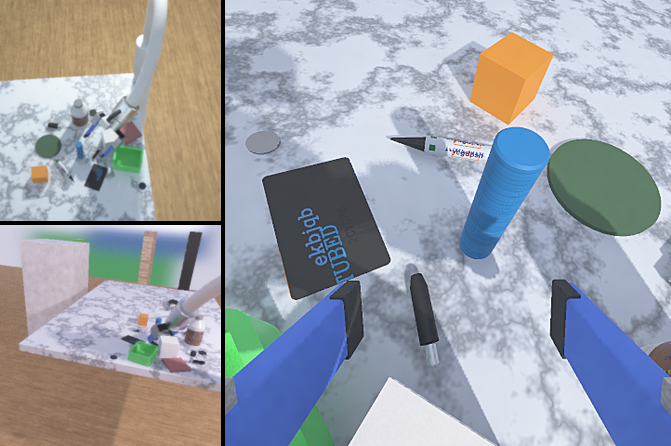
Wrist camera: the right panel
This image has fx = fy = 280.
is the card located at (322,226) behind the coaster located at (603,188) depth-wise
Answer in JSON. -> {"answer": false}
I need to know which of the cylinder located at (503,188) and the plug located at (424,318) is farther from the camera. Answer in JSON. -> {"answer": "plug"}
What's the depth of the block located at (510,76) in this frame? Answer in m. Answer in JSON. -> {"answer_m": 0.208}
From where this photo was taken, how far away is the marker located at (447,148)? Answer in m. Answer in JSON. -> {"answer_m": 0.202}
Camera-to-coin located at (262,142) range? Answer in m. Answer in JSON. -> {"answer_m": 0.196}
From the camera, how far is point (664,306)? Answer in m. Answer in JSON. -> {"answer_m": 0.173}
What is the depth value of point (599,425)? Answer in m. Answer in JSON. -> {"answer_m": 0.137}
